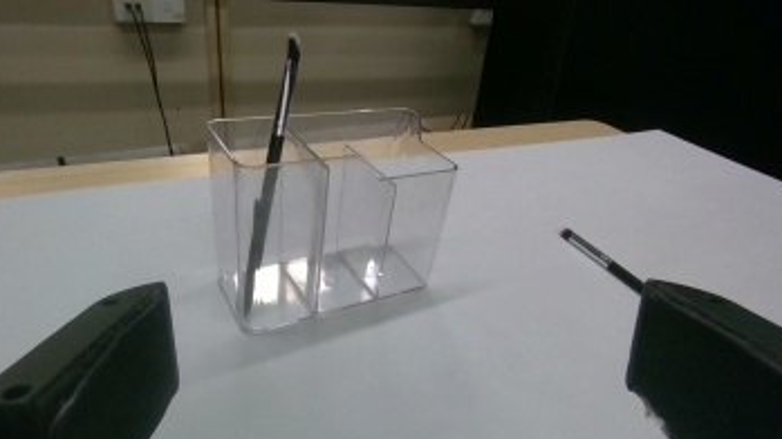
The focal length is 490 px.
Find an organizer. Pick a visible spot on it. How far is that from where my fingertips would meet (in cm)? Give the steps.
Where the fingertips would meet: pixel (394, 301), depth ≈ 11.4 cm
Organizer: pixel (364, 178), depth ≈ 24.3 cm
Forward = object depth - fingertip depth = 24.3 - 11.4 = 12.9 cm
Right of the fingertips ≈ -0.4 cm
Down from the fingertips ≈ -5.3 cm
Total distance = √(forward² + right² + down²) = √(12.9² + (-0.4)² + (-5.3)²) = 14.0 cm
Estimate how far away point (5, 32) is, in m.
1.116
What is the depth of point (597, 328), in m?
0.308
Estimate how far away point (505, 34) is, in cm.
136.5
